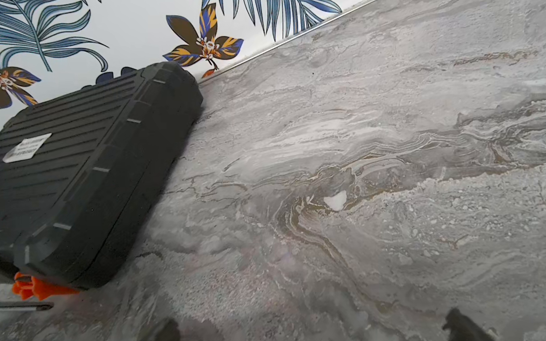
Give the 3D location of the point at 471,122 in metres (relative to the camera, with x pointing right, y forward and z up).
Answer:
(0.174, 0.240, 0.040)

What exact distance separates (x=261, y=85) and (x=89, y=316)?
1.037ft

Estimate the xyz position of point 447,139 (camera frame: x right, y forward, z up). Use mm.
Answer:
(152, 241, 25)

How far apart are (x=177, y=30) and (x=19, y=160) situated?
284 mm

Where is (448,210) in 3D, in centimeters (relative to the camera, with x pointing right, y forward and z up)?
(13.0, 20.6, -2.8)

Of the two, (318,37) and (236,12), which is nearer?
(318,37)

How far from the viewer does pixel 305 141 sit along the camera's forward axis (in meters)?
0.327

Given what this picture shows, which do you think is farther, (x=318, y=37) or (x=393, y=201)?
(x=318, y=37)

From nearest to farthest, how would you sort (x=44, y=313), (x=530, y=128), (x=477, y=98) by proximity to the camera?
(x=530, y=128), (x=477, y=98), (x=44, y=313)

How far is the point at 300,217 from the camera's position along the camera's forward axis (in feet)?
0.883

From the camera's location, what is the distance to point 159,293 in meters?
0.298

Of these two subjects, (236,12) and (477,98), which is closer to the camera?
(477,98)

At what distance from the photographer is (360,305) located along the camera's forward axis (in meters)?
0.201

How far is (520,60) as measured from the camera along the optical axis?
252 millimetres

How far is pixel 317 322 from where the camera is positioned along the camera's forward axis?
0.690ft

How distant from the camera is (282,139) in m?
0.346

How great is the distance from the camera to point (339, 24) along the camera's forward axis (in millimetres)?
444

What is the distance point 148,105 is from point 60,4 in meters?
0.290

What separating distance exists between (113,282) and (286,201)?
0.646ft

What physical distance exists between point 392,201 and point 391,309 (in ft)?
0.255

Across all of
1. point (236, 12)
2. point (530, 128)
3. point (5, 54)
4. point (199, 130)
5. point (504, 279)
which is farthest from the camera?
point (5, 54)

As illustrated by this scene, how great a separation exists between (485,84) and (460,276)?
0.178 meters

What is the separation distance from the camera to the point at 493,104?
0.239 meters
